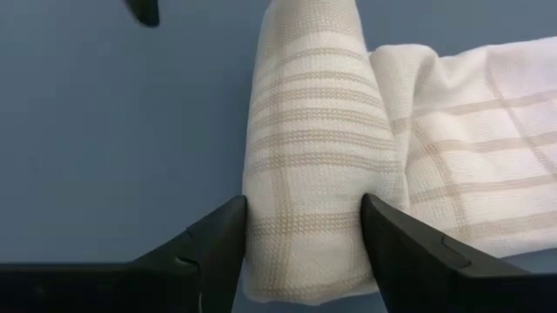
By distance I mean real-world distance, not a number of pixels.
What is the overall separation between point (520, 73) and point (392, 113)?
90mm

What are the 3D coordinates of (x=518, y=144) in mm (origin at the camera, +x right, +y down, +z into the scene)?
(133, -7, 155)

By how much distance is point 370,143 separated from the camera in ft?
0.361

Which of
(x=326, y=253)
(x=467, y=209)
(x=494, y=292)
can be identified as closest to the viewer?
(x=494, y=292)

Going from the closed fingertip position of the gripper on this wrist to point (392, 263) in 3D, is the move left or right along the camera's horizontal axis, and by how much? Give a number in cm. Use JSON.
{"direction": "right", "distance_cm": 2.2}

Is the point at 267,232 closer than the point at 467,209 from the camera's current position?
Yes

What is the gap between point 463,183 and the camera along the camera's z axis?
0.142m

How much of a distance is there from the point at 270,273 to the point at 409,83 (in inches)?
4.72

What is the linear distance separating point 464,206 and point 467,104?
0.205 feet

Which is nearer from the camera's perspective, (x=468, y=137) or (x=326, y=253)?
(x=326, y=253)

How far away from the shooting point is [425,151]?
149mm

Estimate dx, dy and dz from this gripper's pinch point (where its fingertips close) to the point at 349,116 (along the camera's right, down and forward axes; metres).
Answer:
(0.017, -0.034, 0.001)

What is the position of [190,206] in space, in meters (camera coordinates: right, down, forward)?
(-0.044, 0.024, 0.142)

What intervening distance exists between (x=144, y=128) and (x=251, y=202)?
3.32 inches

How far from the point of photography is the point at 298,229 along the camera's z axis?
95 mm

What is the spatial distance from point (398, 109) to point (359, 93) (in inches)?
1.64

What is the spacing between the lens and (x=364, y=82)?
12.0 cm

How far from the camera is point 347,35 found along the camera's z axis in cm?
12.4

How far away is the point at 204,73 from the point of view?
6.39 inches

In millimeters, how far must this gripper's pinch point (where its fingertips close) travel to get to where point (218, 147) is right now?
65

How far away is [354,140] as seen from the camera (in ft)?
0.352

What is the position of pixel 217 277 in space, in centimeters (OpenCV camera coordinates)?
(-1.5, 2.9, 6.9)

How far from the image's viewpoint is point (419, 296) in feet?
0.225

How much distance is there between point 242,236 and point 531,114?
7.00 inches

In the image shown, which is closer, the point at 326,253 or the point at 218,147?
the point at 326,253

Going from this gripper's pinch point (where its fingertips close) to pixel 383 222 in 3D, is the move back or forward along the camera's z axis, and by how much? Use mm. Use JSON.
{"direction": "back", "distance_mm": 23}

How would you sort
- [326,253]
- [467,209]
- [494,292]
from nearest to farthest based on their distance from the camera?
1. [494,292]
2. [326,253]
3. [467,209]
